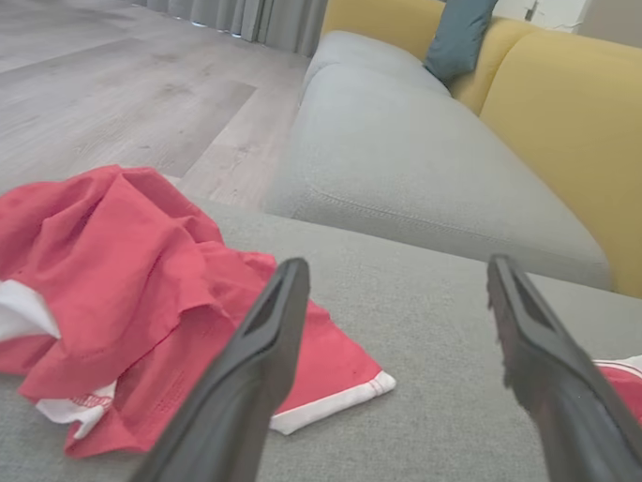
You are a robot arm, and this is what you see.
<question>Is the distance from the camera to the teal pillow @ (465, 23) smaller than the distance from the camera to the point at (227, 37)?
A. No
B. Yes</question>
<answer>B. Yes</answer>
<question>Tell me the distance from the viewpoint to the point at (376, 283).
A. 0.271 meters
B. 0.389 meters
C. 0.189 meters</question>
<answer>B. 0.389 meters</answer>
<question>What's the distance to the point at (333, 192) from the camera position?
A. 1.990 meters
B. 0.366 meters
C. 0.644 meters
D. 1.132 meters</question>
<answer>C. 0.644 meters</answer>
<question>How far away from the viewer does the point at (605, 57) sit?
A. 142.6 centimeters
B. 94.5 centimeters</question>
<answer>B. 94.5 centimeters</answer>
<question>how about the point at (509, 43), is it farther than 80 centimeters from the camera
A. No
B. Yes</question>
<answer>B. Yes</answer>
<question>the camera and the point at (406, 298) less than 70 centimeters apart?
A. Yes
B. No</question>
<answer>A. Yes</answer>
